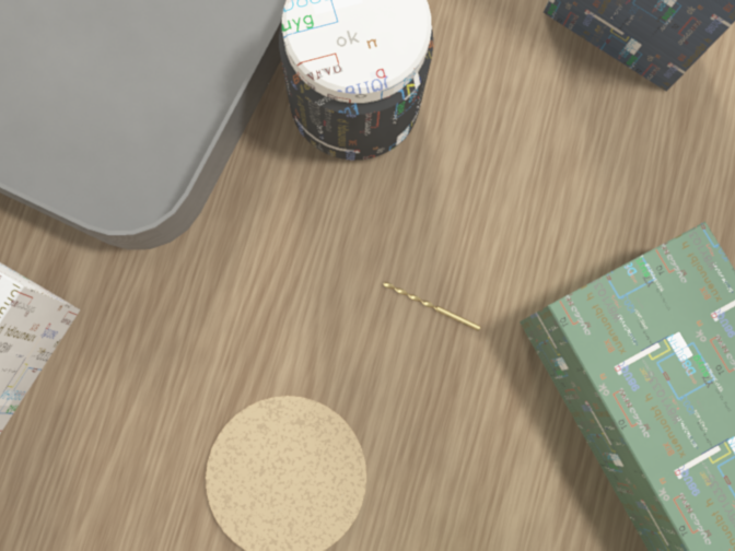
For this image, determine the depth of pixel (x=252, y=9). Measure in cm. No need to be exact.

approximately 48 centimetres

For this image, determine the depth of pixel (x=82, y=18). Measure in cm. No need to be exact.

approximately 48 centimetres

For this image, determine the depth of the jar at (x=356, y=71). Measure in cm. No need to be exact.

approximately 38 centimetres

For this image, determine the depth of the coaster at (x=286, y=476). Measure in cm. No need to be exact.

approximately 44 centimetres

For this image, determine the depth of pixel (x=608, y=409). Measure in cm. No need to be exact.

approximately 38 centimetres

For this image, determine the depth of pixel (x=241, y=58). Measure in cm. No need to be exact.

approximately 48 centimetres

